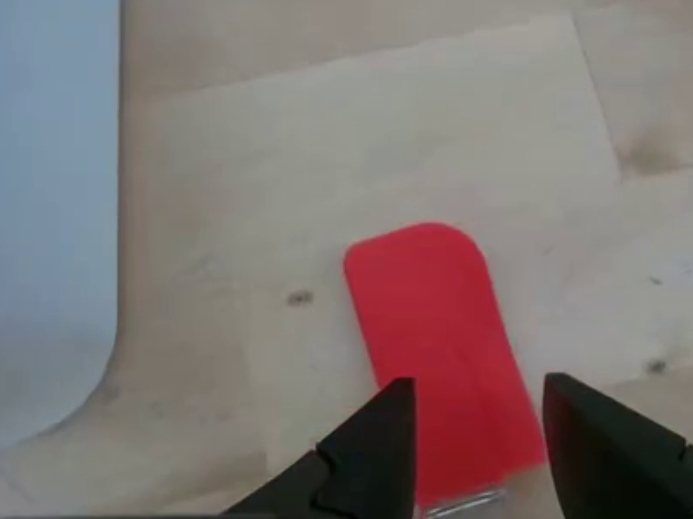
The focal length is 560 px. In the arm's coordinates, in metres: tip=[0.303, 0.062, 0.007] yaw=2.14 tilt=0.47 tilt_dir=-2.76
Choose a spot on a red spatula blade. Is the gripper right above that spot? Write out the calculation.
Red spatula blade: at (442, 356)
Where the gripper would land: (462, 390)
Gap right in the image ~ -0.005 m
Gap up in the image ~ 0.008 m
Image right, in the arm's axes = (cos(yaw), sin(yaw)) = (cos(2.14), sin(2.14)) = (-0.539, 0.842)
Image up, in the arm's axes = (-sin(yaw), cos(yaw)) = (-0.842, -0.539)
Move = gap right * image right + gap up * image up = -0.005 * (-0.539, 0.842) + 0.008 * (-0.842, -0.539) = (-0.004, -0.009) m
New position = tip + move = (0.303, 0.062) + (-0.004, -0.009) = (0.299, 0.053) m
Distance to move = sqrt((-0.004)**2 + (-0.009)**2) = 0.010 m
Lined up (within 0.02 m)? 0.010 < 0.02, so yes
